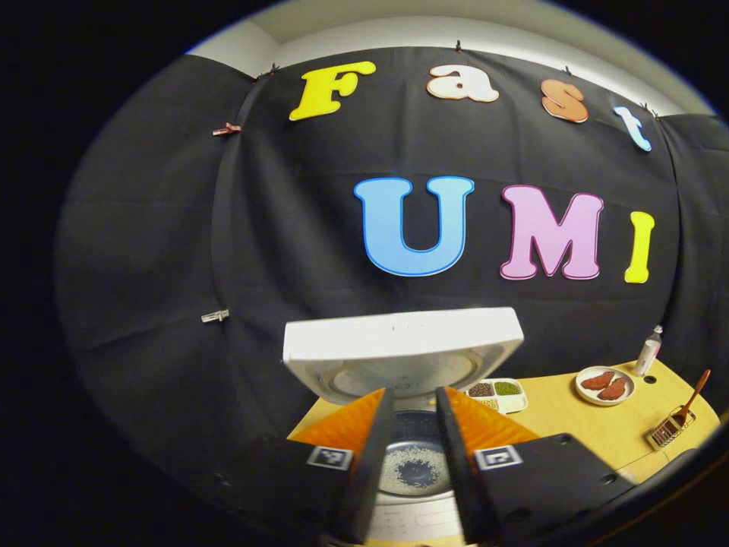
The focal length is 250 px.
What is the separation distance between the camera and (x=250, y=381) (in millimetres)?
736

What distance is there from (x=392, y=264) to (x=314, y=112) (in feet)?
2.068

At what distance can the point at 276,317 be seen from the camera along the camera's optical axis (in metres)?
0.726

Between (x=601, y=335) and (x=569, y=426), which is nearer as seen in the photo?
(x=569, y=426)

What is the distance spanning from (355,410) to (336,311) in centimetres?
59.1

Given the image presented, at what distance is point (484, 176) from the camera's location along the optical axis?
558mm

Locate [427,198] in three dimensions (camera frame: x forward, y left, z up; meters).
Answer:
(0.604, -0.161, 0.229)

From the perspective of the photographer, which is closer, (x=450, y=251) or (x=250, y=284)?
(x=450, y=251)

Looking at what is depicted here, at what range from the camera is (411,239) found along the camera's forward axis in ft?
2.056

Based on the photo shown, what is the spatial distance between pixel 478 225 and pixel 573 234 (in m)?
0.304

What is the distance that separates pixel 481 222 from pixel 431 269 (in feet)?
0.653

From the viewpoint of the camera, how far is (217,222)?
2.279 ft

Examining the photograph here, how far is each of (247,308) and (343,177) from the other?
550 millimetres

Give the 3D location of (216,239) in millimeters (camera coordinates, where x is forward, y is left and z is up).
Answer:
(700, 503, 127)

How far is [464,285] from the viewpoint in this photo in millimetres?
609

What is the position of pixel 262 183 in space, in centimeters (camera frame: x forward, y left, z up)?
(68.8, 34.3, 32.4)

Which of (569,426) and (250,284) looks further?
(250,284)

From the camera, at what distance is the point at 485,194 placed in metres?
0.565

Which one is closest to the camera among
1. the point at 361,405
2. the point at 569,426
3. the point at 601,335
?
the point at 361,405

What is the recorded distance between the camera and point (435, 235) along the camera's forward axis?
2.008 ft

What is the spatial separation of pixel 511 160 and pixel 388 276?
0.528 m

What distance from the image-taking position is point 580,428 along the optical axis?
0.257 metres

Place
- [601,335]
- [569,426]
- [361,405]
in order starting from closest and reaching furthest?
1. [361,405]
2. [569,426]
3. [601,335]
